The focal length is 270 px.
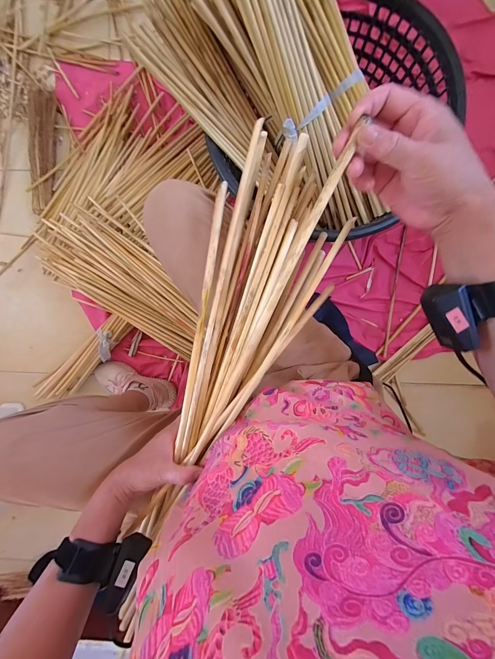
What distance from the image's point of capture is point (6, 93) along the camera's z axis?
0.77 m

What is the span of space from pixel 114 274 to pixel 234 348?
51.2cm

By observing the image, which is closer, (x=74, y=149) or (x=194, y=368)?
(x=194, y=368)

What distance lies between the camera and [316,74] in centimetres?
46.4

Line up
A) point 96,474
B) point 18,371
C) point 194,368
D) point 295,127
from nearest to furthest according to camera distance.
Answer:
point 194,368, point 96,474, point 295,127, point 18,371

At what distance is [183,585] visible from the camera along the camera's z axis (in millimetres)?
189

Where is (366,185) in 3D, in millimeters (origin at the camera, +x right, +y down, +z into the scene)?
(106, -128, 242)

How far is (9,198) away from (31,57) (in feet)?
1.27

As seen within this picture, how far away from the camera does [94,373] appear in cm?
80.1

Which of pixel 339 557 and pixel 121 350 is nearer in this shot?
pixel 339 557

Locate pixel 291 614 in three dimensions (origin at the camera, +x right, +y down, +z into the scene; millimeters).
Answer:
(23, 148, 142)

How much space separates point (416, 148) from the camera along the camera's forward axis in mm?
210

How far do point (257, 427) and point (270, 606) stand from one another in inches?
5.73

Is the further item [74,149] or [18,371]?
[18,371]

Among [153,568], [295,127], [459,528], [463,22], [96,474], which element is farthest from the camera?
[463,22]

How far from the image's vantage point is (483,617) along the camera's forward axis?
4.55 inches

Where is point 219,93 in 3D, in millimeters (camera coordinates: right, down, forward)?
(-54, -461, 531)

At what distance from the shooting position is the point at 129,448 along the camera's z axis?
422mm

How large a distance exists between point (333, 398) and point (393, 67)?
2.500 ft

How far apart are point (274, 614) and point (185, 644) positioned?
0.199ft

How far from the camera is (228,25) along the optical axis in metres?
0.42

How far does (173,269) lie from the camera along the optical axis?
1.160 feet

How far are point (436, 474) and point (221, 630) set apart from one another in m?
0.16
